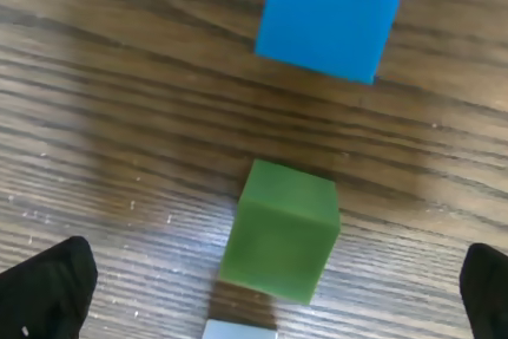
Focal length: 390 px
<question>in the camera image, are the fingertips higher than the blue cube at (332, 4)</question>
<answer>no</answer>
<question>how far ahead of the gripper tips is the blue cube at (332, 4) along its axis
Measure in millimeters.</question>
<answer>8 mm</answer>
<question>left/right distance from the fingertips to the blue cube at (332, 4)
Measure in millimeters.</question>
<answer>11 mm to the right</answer>
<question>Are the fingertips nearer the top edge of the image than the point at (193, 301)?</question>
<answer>yes</answer>
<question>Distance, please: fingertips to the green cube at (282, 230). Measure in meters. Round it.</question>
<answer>0.01 m</answer>
